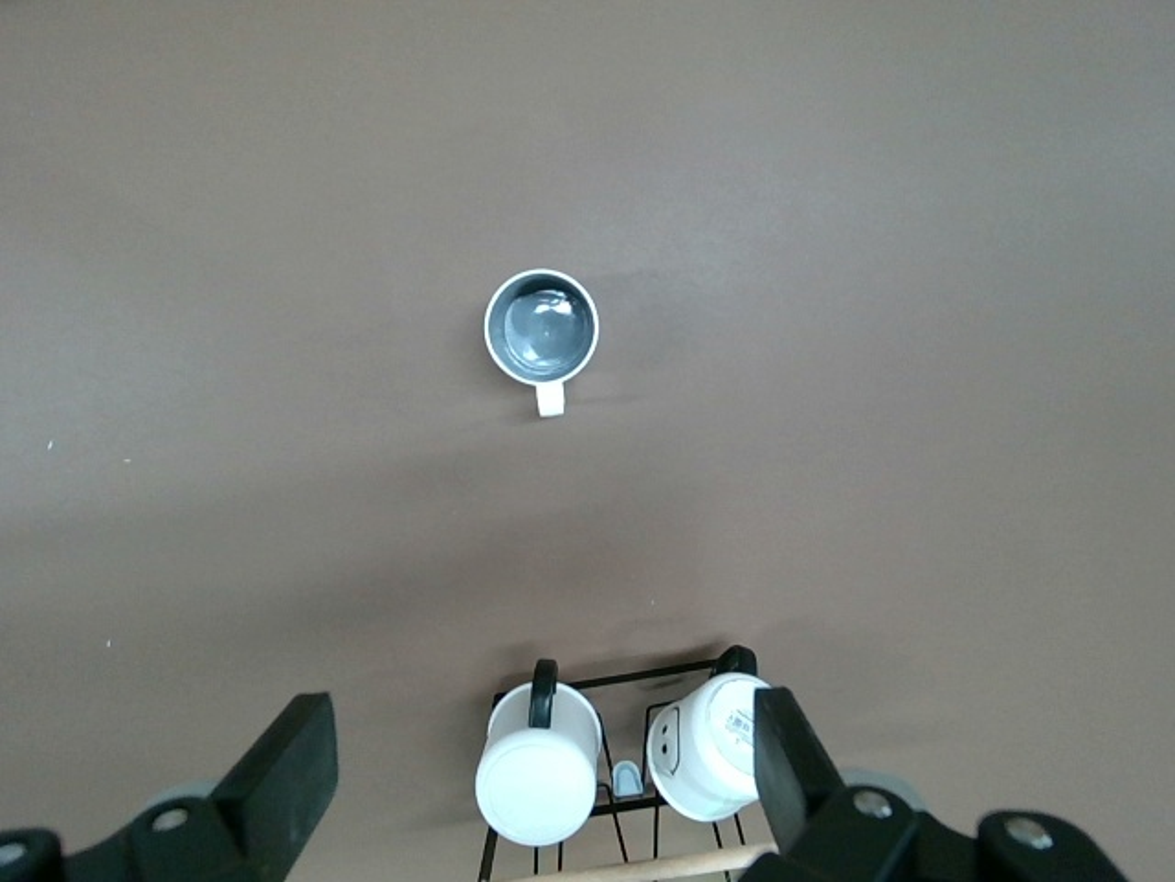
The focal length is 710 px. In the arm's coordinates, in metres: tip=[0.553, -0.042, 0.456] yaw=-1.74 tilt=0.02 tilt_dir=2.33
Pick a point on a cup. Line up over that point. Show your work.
Cup: pixel (542, 329)
Spot straight below the gripper: (579, 446)
Error right in the picture ≈ -0.028 m
Error up in the picture ≈ 0.099 m
Picture right, in the arm's axes = (cos(yaw), sin(yaw)) = (cos(-1.74), sin(-1.74)) = (-0.168, -0.986)
Picture up, in the arm's axes = (-sin(yaw), cos(yaw)) = (0.986, -0.168)
Move = error right × picture right + error up × picture up = -0.028 × (-0.168, -0.986) + 0.099 × (0.986, -0.168) = (0.102, 0.011) m
New position = tip + move = (0.553, -0.042) + (0.102, 0.011) = (0.655, -0.031) m
Distance to move = √(0.102² + 0.011²) = 0.103 m
Lined up before the move (within 0.02 m)? 0.103 ≥ 0.02, so no
